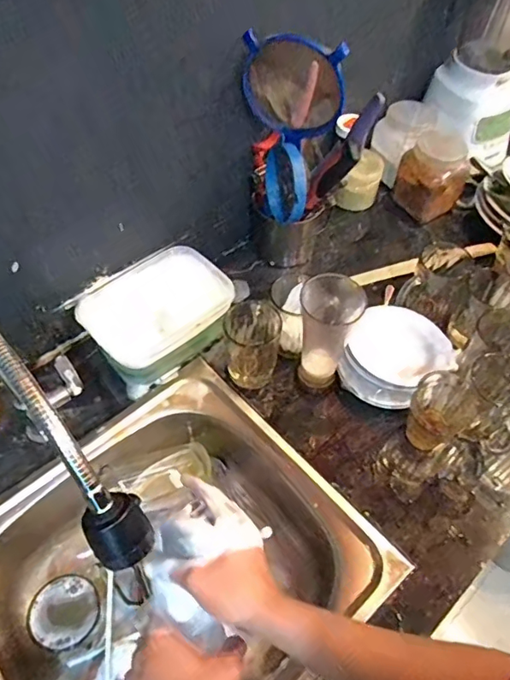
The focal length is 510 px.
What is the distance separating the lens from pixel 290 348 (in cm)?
75.6

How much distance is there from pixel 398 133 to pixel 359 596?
76.9 cm

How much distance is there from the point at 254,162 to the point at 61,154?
0.303 meters

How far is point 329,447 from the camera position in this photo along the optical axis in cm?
68.4

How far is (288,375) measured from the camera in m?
0.770

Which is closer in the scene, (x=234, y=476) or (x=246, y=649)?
(x=246, y=649)

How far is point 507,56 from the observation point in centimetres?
87.5

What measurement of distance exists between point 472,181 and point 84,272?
0.706 meters

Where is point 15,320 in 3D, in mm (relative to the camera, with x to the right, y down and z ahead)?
(-317, -24, 691)

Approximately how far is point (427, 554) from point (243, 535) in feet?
0.850

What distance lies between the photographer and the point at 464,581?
580mm

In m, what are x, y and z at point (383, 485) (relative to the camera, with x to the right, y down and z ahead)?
(0.167, 0.190, 0.652)

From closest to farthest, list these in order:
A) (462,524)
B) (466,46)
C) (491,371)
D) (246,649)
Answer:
(246,649) < (462,524) < (491,371) < (466,46)

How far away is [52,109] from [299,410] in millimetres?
468

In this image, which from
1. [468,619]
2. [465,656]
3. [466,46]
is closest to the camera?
[465,656]

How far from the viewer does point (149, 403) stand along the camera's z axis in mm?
715

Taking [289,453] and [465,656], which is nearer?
[465,656]

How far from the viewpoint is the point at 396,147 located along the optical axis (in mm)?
949

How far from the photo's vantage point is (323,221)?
87.2 centimetres

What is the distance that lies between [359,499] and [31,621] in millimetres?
400

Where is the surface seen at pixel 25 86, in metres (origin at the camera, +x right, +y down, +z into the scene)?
(-0.223, -0.245, 0.514)

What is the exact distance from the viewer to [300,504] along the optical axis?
655 millimetres
